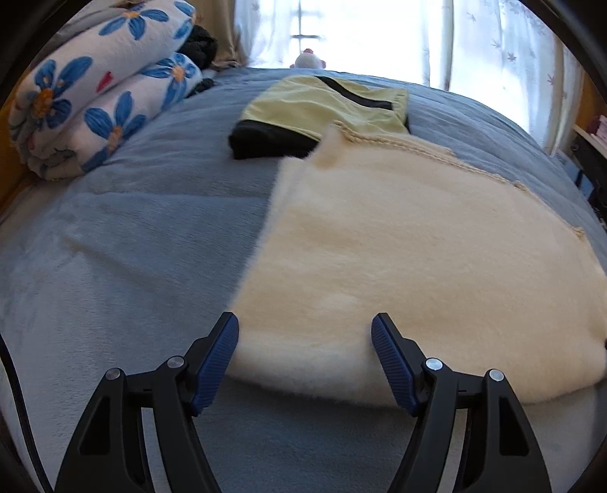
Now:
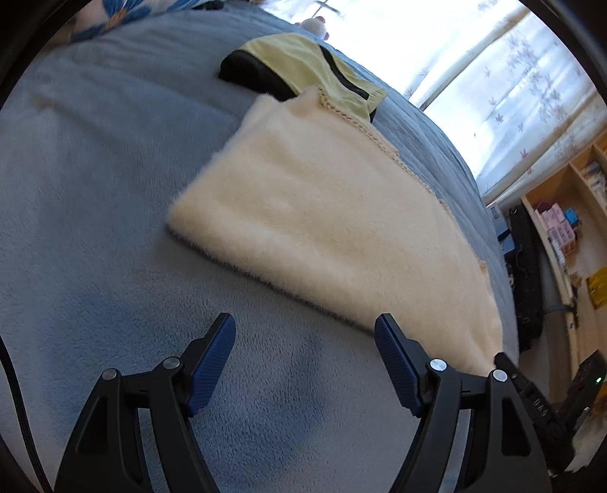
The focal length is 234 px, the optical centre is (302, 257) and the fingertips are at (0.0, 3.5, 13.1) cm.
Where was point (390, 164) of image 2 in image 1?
[451, 172]
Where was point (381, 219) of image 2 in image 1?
[462, 257]
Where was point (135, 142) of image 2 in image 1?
[164, 272]
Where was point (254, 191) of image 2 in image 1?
[299, 298]
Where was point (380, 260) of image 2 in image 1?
[478, 319]
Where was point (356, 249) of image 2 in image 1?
[447, 319]
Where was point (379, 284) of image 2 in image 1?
[483, 354]
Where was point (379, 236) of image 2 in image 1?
[469, 284]
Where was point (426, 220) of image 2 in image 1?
[511, 222]
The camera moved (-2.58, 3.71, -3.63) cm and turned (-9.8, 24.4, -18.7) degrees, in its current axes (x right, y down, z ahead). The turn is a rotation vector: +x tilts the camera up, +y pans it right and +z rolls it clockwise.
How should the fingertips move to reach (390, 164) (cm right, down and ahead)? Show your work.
Same point in image 1: (451, 172)
Lens distortion: too large to triangulate
Depth by eye ≈ 28.7 cm
Right of the camera ≈ 12.1 cm
Down from the camera ≈ -12.7 cm
Offset = (right, down, depth) − fingertips = (12.1, -12.7, 28.7) − (0.0, 3.5, 13.1) = (12.1, -16.2, 15.6) cm
Between the fingers? no
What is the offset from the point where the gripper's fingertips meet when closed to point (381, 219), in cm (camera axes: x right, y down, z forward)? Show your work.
Same point in image 1: (462, 257)
Lens distortion: too large to triangulate
Depth by eye ≈ 21.4 cm
Right of the camera ≈ 7.5 cm
Down from the camera ≈ -3.6 cm
Offset = (right, down, depth) − fingertips = (7.5, -3.6, 21.4) − (0.0, 3.5, 13.1) = (7.5, -7.1, 8.3) cm
Between the fingers? no
